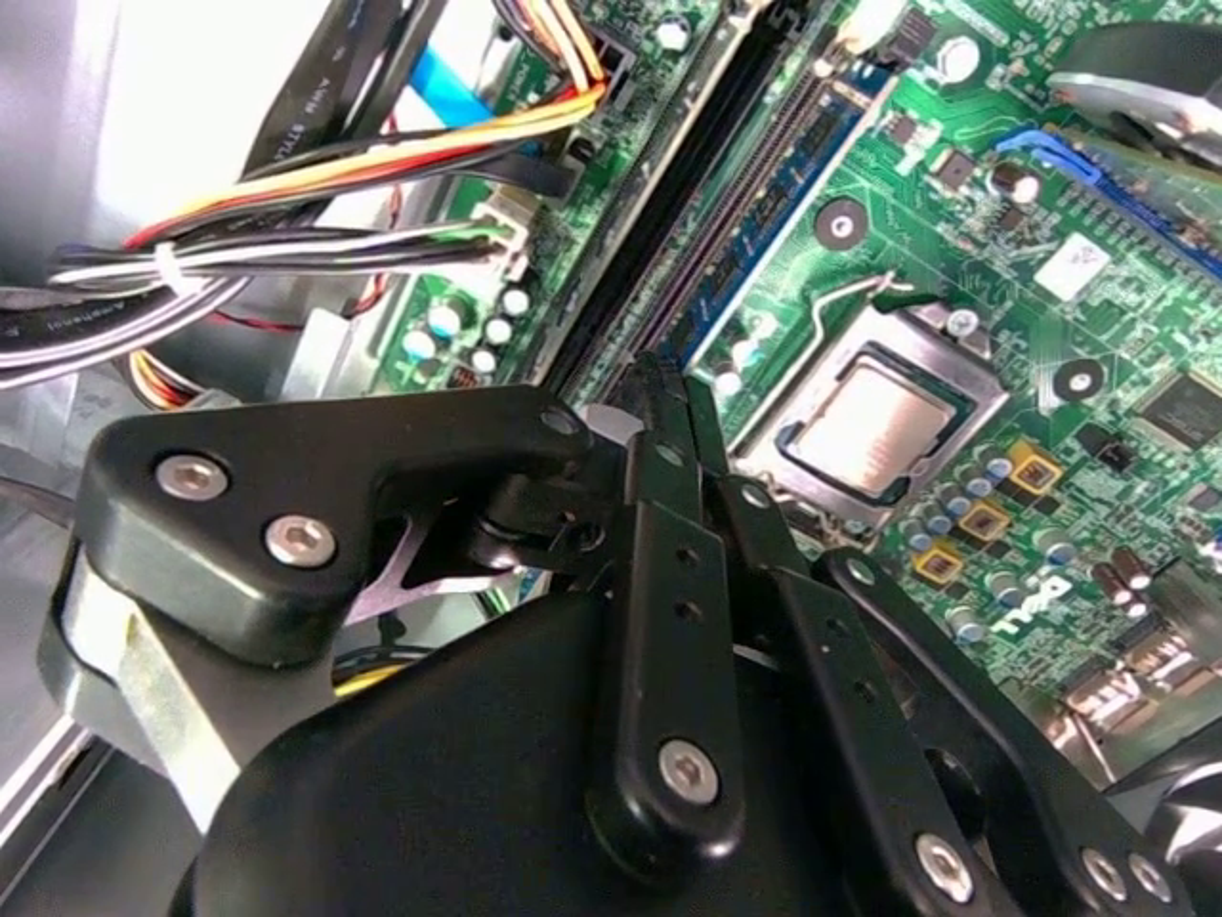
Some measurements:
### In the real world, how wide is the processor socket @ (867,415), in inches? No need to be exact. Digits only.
2

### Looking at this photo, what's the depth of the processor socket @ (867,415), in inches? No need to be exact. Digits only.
8

